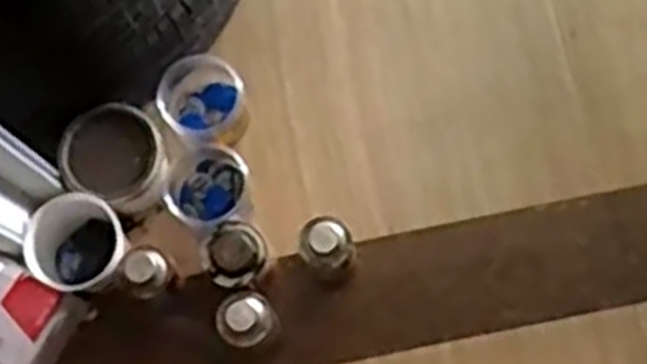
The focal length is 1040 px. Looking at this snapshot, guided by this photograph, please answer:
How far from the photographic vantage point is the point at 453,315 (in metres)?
1.364

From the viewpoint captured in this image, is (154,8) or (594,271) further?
(594,271)

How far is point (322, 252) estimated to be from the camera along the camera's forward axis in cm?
126.5

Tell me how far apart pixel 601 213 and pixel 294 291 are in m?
0.420

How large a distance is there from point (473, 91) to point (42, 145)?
57.6 cm

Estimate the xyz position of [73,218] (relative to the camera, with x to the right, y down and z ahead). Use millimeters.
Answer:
(-307, 45, 1290)

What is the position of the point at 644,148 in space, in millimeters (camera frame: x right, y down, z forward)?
(439, -46, 1398)

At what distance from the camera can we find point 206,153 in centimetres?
137.2

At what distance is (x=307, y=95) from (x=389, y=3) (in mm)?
179

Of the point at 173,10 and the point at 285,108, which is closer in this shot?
the point at 173,10

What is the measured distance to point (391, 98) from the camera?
4.718ft

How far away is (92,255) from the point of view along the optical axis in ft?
4.361

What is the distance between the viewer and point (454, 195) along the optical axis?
4.595 ft

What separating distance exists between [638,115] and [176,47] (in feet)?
2.086

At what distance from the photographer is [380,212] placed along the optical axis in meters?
1.408

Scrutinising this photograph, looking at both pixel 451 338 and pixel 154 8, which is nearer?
pixel 154 8

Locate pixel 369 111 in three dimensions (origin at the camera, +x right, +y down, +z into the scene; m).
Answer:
(0.064, -0.098, 1.436)

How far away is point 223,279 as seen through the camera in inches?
49.56

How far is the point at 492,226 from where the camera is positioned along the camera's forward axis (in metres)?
1.380

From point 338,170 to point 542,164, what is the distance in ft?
0.910

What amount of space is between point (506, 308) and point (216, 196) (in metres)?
0.409
